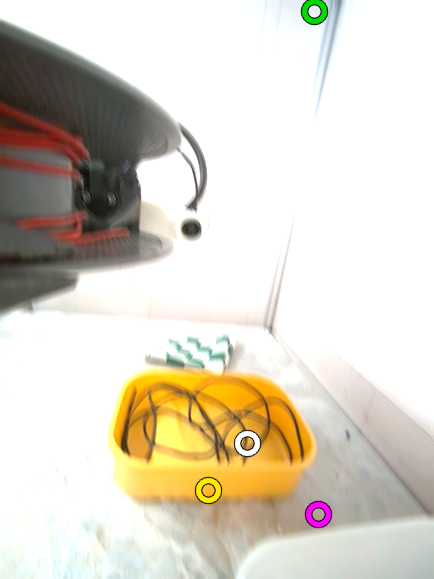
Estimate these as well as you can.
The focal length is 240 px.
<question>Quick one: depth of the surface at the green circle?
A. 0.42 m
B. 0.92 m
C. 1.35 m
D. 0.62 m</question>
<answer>D</answer>
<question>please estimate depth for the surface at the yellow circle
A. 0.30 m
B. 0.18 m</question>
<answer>A</answer>
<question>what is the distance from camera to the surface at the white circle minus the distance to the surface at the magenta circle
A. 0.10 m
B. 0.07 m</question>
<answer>B</answer>
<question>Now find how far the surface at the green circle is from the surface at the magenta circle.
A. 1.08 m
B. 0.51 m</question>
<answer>A</answer>
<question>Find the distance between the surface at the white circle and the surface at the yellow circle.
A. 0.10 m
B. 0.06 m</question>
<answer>A</answer>
